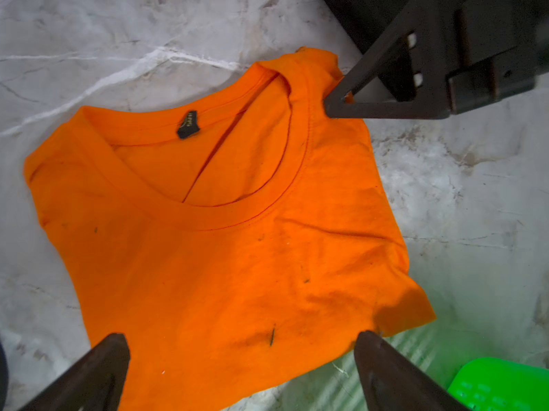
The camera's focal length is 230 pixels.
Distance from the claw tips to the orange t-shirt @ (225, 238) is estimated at 3.3 in.
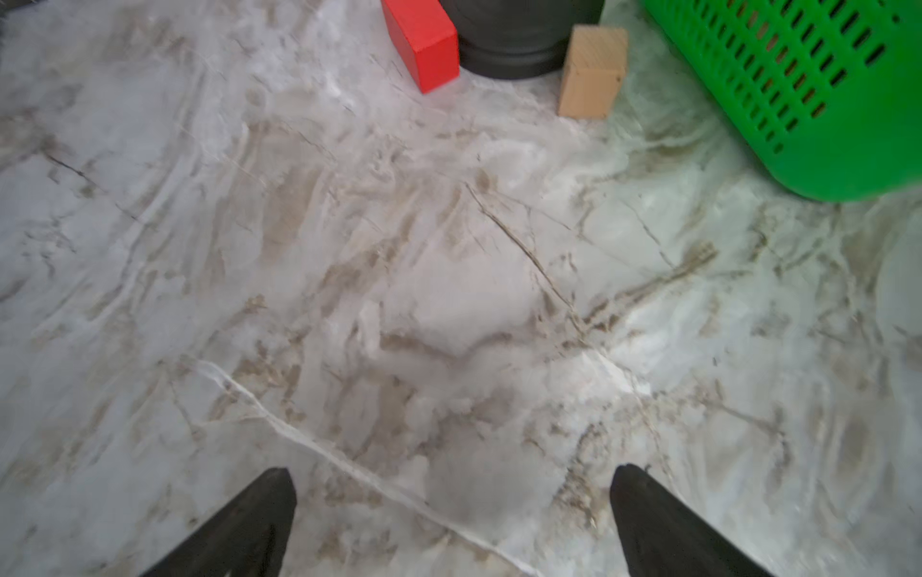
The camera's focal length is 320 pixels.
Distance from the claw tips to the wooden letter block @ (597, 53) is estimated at 7.9 in.
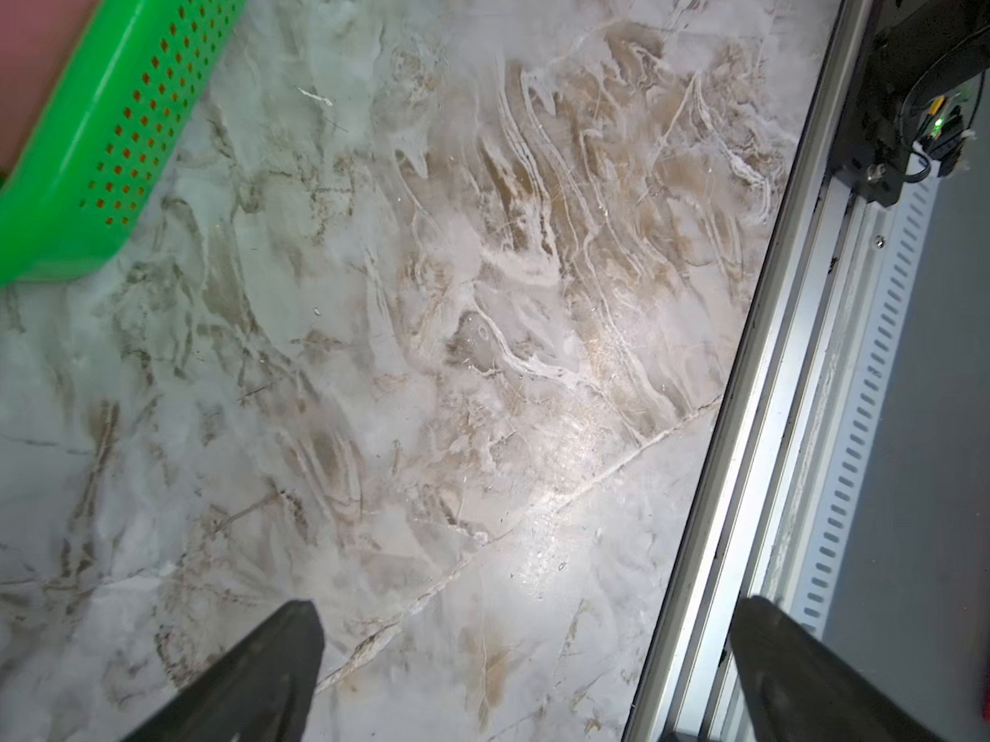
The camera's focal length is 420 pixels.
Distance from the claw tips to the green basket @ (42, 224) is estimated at 8.7 in.
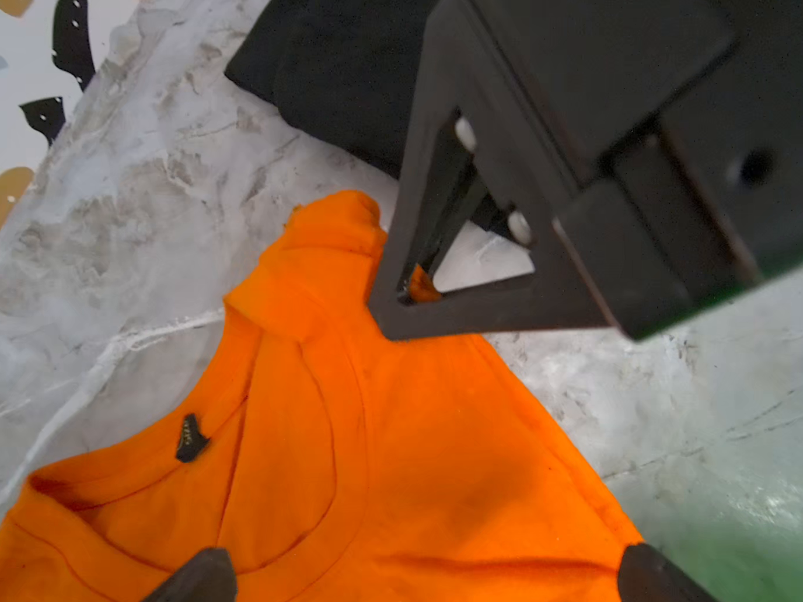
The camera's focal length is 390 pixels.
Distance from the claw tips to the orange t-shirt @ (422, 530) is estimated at 2.7 in.
